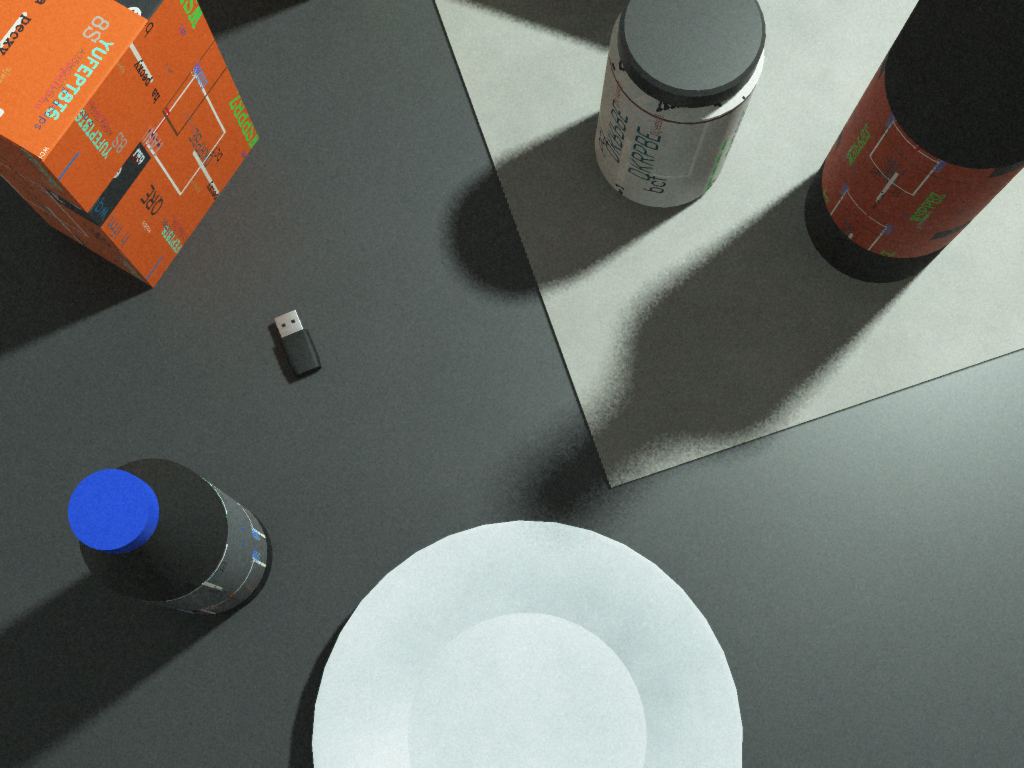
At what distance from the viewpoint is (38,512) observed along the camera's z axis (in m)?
0.64

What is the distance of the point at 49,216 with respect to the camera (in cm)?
64.8

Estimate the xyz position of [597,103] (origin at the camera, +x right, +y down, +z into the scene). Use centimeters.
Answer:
(4.6, -15.2, 69.4)

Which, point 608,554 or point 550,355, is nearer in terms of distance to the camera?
point 608,554

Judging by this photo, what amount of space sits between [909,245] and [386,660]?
1.053 feet

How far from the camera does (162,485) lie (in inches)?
19.66

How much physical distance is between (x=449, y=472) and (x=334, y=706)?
127mm

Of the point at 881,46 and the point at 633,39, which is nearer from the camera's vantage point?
the point at 633,39

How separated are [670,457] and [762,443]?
4.8 cm

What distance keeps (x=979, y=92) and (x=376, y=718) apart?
0.38 m

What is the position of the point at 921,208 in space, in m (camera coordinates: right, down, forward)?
(0.183, -0.078, 0.571)

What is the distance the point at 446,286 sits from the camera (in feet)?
2.20

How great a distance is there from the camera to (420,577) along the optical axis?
2.032ft

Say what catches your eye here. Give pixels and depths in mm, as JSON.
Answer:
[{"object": "bottle", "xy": [170, 538], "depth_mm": 494}]

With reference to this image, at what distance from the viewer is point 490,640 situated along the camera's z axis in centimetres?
62.5

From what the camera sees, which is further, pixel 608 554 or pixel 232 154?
pixel 232 154

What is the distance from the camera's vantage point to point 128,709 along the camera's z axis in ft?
2.04

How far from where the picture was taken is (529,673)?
62.1cm
